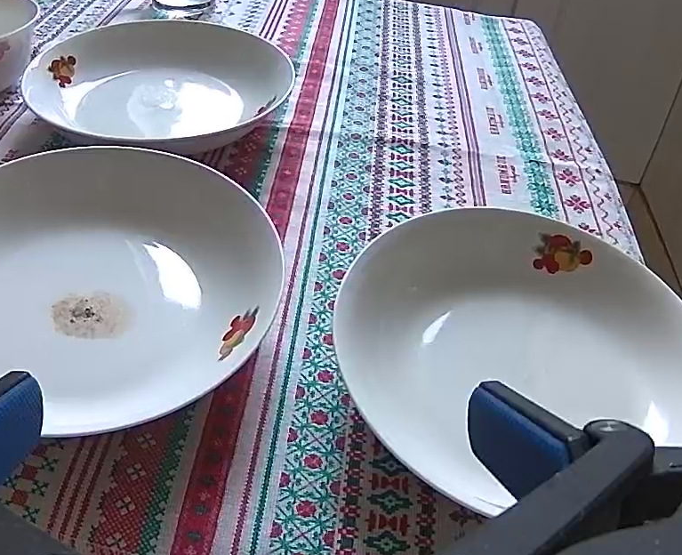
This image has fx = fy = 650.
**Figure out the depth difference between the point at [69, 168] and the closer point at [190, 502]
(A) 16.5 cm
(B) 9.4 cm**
B

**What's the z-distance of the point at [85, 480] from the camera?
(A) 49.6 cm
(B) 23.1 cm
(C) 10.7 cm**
B

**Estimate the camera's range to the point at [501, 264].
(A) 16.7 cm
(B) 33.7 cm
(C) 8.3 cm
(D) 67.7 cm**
B

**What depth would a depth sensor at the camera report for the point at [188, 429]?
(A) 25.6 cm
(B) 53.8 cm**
A

